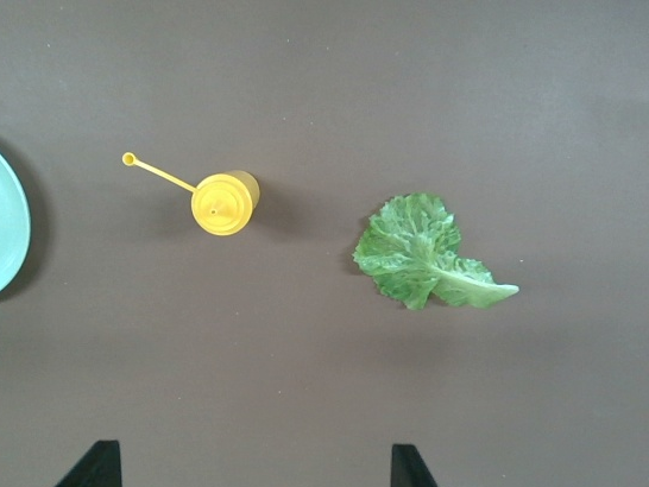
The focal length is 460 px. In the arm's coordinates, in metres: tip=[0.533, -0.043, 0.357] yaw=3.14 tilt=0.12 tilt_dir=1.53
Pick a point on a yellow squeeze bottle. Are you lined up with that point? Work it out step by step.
Yellow squeeze bottle: at (220, 201)
Spot straight below the gripper: (278, 266)
Gap right in the image ≈ -0.039 m
Gap up in the image ≈ 0.080 m
Image right, in the arm's axes = (cos(yaw), sin(yaw)) = (cos(3.14), sin(3.14)) = (-1.000, 0.002)
Image up, in the arm's axes = (-sin(yaw), cos(yaw)) = (-0.002, -1.000)
Move = gap right * image right + gap up * image up = -0.039 * (-1.000, 0.002) + 0.080 * (-0.002, -1.000) = (0.039, -0.080) m
New position = tip + move = (0.533, -0.043) + (0.039, -0.080) = (0.572, -0.123) m
Length of the move = sqrt(0.039^2 + (-0.080)^2) = 0.089 m
Lined up (within 0.02 m)? 0.089 >= 0.02, so no
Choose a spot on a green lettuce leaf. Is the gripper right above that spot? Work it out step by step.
Green lettuce leaf: at (426, 254)
Spot straight below the gripper: (278, 266)
Gap right in the image ≈ 0.157 m
Gap up in the image ≈ 0.016 m
Image right, in the arm's axes = (cos(yaw), sin(yaw)) = (cos(3.14), sin(3.14)) = (-1.000, 0.002)
Image up, in the arm's axes = (-sin(yaw), cos(yaw)) = (-0.002, -1.000)
Move = gap right * image right + gap up * image up = 0.157 * (-1.000, 0.002) + 0.016 * (-0.002, -1.000) = (-0.157, -0.016) m
New position = tip + move = (0.533, -0.043) + (-0.157, -0.016) = (0.376, -0.059) m
Length of the move = sqrt((-0.157)^2 + (-0.016)^2) = 0.158 m
Lined up (within 0.02 m)? 0.158 >= 0.02, so no
